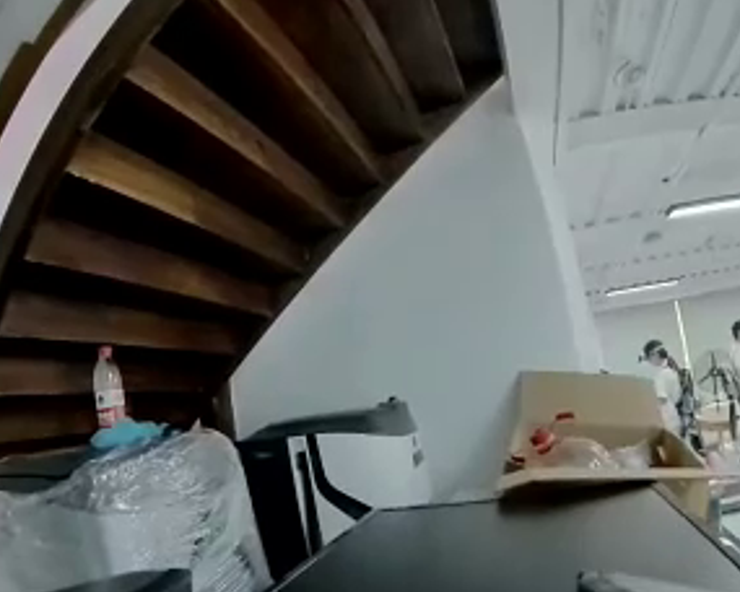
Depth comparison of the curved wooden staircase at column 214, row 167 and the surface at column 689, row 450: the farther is the curved wooden staircase at column 214, row 167.
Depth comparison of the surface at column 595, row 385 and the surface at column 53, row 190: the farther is the surface at column 595, row 385.
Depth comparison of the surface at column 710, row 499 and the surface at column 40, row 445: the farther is the surface at column 40, row 445.
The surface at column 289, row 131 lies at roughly 1.4 m from the camera.
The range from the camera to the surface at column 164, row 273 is 1.4 m.
